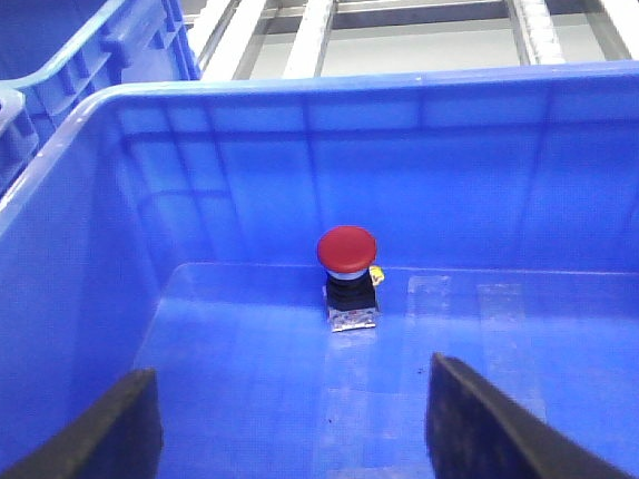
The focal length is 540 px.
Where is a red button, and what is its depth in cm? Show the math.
Pixel: (347, 246)
Edge pixels: (317, 250), (375, 250)
Size in the image = 375 - 317 = 58 px
Actual size: about 3.6 cm
Depth = focal length * actual size / size in the image = 540 * 3.6 / 58 = 33.5 cm
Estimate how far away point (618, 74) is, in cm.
28.6
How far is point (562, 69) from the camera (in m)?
0.293
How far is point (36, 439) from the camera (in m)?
0.290
